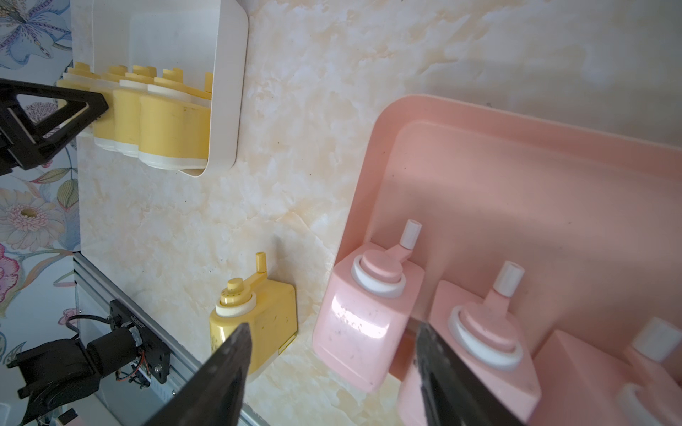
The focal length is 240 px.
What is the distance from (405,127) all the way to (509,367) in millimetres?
156

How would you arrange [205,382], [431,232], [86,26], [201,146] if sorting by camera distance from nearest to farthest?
[205,382] → [431,232] → [201,146] → [86,26]

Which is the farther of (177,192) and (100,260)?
(100,260)

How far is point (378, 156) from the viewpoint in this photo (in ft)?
0.614

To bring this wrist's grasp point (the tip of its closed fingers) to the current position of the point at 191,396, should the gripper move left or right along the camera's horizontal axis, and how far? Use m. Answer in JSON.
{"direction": "left", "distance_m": 0.037}

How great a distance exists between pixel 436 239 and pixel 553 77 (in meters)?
0.123

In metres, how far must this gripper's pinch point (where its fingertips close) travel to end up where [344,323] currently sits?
0.057

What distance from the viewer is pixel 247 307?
21.4 cm

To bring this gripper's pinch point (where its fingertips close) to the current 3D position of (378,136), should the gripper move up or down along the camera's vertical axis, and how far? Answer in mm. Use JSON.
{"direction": "up", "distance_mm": 97}

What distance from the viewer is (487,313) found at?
13.4 cm

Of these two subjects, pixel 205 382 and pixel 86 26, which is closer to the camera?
pixel 205 382

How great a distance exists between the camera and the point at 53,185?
1.742 ft

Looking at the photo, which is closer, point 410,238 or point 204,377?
point 204,377

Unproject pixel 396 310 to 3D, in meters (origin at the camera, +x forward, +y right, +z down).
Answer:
(0.136, 0.036, 0.056)

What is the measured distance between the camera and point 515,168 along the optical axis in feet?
0.535

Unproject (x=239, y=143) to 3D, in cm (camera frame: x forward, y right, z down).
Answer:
(28.4, -11.2, -6.7)

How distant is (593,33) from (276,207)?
0.271 m

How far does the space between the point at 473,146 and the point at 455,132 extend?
0.016 m

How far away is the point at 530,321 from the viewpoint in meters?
0.168

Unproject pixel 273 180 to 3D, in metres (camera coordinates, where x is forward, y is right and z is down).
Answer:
(0.266, -0.066, -0.024)

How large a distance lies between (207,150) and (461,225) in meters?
0.252

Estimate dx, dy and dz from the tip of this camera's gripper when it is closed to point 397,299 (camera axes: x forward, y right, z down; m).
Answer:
(0.050, 0.038, 0.003)

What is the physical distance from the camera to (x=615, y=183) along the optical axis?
142mm

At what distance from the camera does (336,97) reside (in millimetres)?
221

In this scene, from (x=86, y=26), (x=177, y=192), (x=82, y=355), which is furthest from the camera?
(x=86, y=26)

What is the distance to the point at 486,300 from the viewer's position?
0.491 feet

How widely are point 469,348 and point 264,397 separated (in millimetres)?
302
